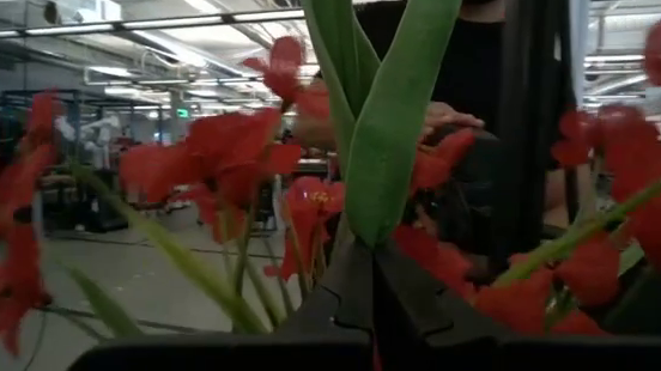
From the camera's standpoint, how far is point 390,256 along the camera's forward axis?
9.1 cm

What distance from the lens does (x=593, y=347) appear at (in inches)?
1.35

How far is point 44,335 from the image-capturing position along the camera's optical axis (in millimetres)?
2314

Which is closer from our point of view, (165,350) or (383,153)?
(165,350)

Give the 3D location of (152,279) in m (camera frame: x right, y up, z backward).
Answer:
(-1.476, -0.782, -3.232)

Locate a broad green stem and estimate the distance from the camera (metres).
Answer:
[393, 115], 0.100 metres

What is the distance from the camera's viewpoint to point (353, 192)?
0.10m

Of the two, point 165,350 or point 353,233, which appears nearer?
point 165,350

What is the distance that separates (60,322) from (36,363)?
50.5 centimetres

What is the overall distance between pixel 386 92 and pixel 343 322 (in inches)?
2.41

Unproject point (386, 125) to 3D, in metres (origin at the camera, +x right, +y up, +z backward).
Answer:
(0.014, 0.016, -0.100)

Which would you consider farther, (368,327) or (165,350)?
(368,327)

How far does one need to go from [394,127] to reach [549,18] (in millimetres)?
176

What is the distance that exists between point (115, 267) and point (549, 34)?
12.924 feet

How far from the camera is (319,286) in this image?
75mm

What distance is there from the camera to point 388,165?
10.3cm

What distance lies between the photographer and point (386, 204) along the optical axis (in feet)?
0.34

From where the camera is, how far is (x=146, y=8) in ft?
14.71
